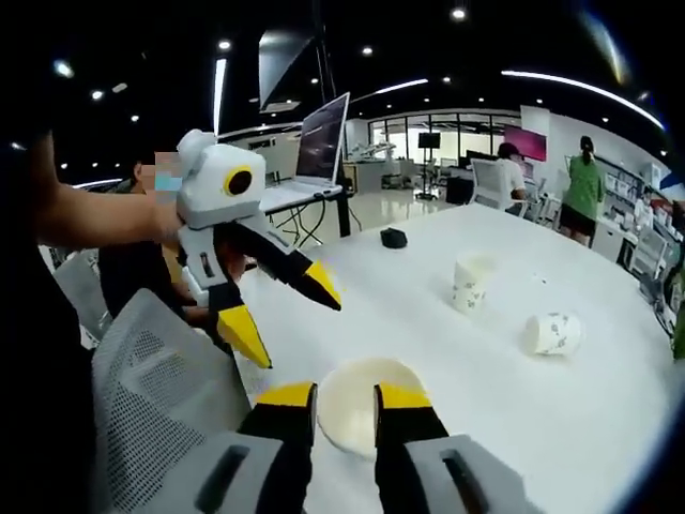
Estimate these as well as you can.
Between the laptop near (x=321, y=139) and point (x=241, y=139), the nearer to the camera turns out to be the laptop near (x=321, y=139).
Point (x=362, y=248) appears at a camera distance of 22.5 inches.
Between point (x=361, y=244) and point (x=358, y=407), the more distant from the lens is point (x=361, y=244).
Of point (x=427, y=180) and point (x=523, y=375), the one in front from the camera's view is point (x=523, y=375).
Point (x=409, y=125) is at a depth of 187.8 inches.
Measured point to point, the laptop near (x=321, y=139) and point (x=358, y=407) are 24.3 inches apart.
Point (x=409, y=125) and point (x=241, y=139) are 177.0 inches apart.
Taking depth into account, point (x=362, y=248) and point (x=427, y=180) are 194.3 inches apart.
